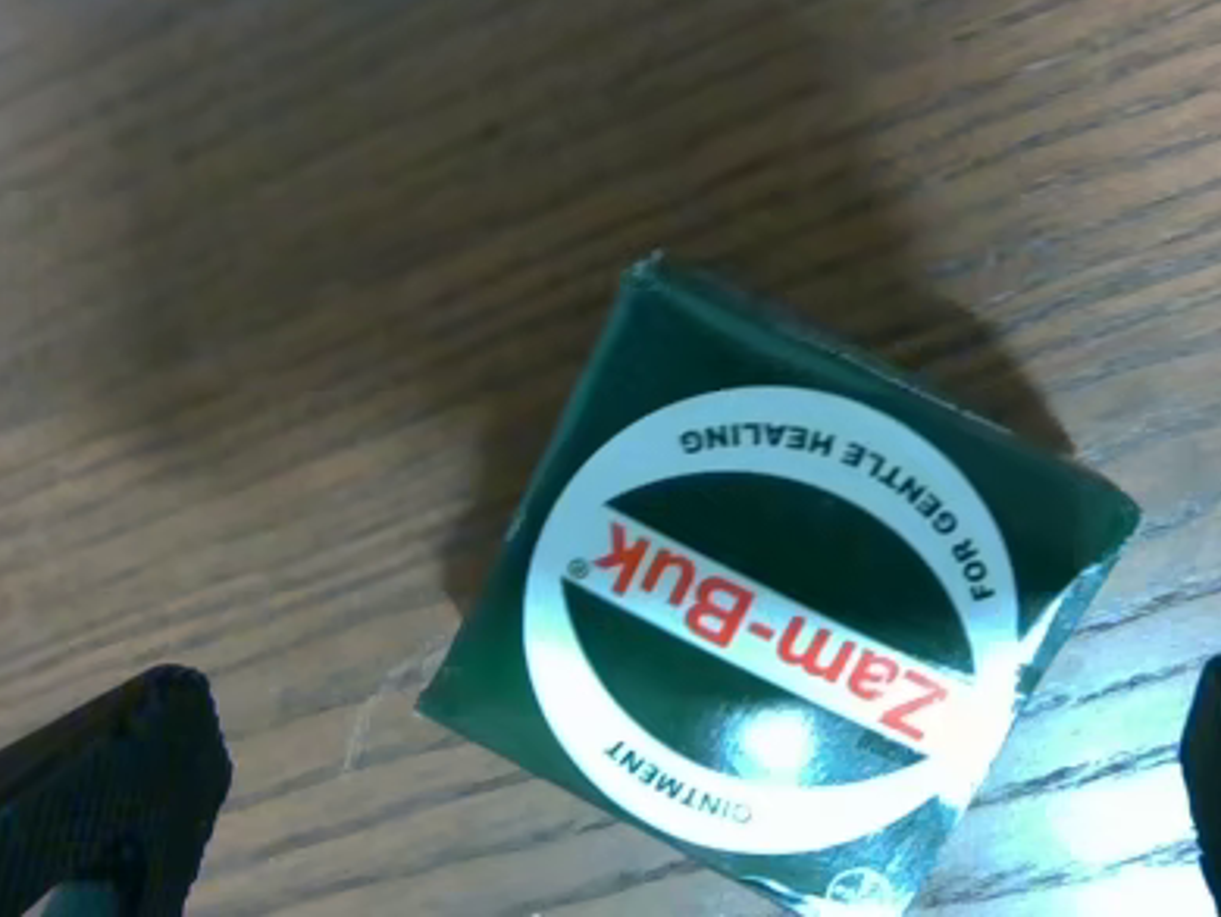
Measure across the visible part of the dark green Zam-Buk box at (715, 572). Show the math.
True size: about 6.1 cm
Edge pixels: (533, 479), (1009, 724)
Size in the image = sqrt((1009 - 533)^2 + (724 - 479)^2) = 535 px
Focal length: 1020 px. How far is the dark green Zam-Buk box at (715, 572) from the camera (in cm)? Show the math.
Distance from the camera = focal length * true size / size in the image = 1020 * 6.1 / 535 = 11.6 cm
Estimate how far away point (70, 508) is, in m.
0.150
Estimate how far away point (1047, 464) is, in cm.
11.2
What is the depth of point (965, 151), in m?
0.134
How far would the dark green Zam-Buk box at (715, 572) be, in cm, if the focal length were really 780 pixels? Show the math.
Distance from the camera = focal length * true size / size in the image = 780 * 6.1 / 535 = 8.9 cm
